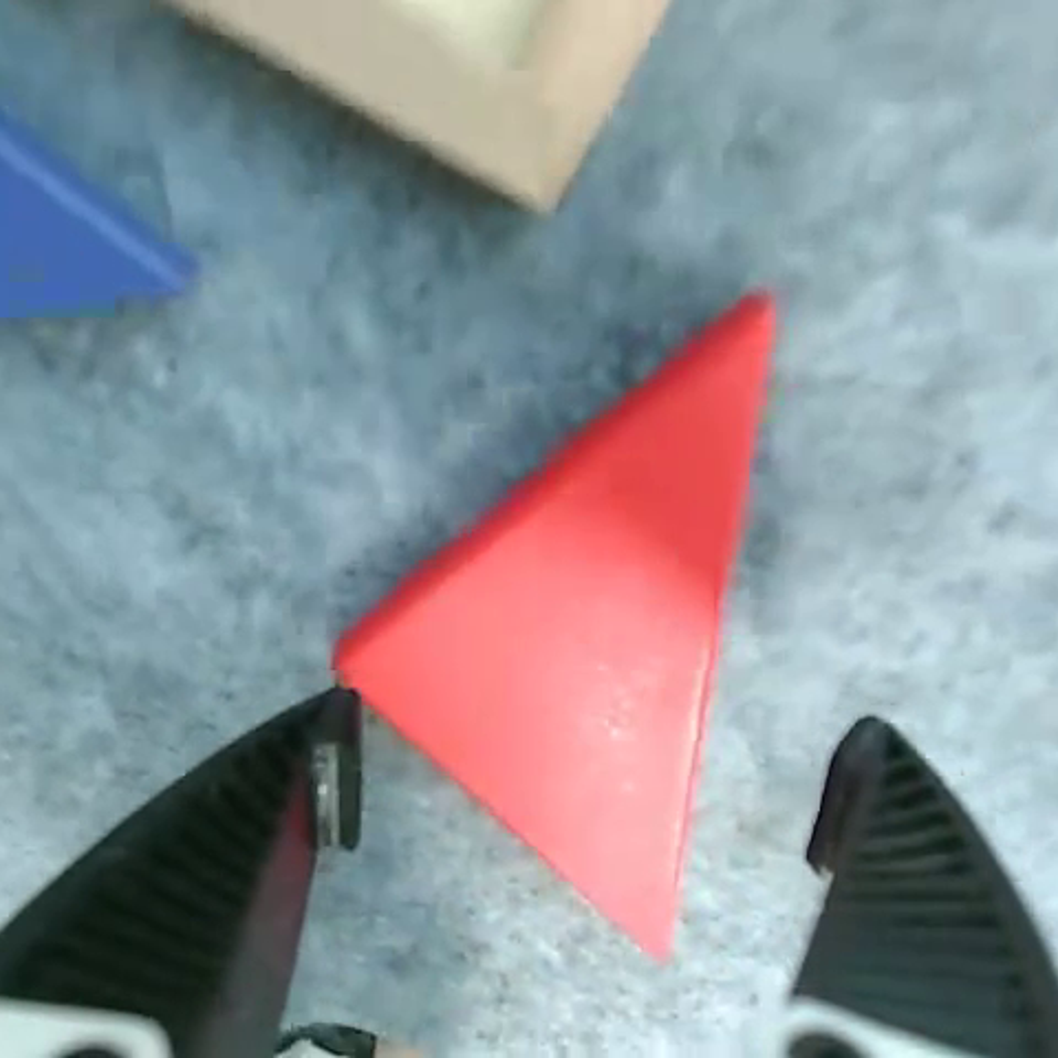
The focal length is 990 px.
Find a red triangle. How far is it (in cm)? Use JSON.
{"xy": [541, 655], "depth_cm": 12.1}
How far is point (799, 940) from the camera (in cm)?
15.3
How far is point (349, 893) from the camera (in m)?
0.152
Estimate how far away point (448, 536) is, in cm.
12.7
